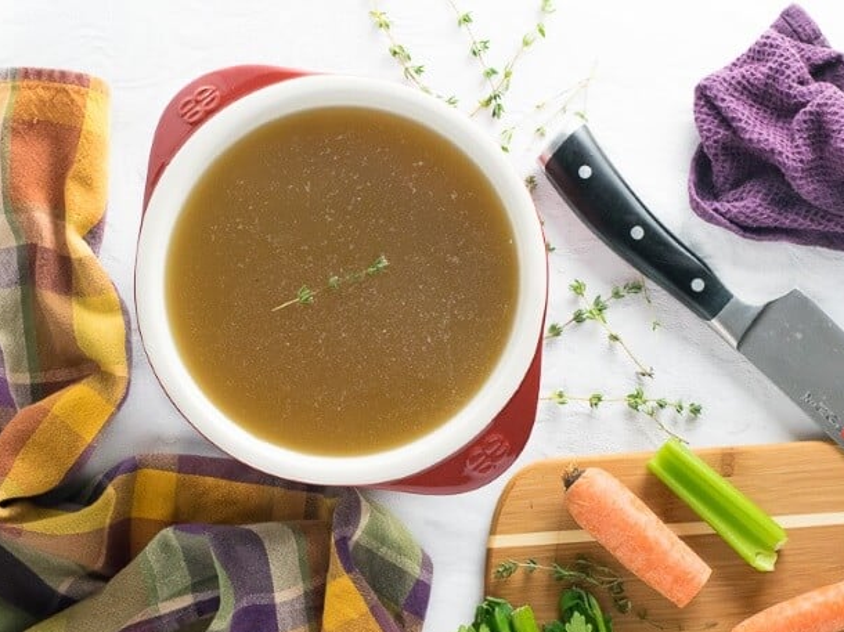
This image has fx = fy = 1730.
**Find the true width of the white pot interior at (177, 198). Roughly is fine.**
18 centimeters

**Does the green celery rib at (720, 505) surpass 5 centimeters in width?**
nope

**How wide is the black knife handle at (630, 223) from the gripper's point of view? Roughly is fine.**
3 centimeters

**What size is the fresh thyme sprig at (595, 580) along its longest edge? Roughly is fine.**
12 centimeters

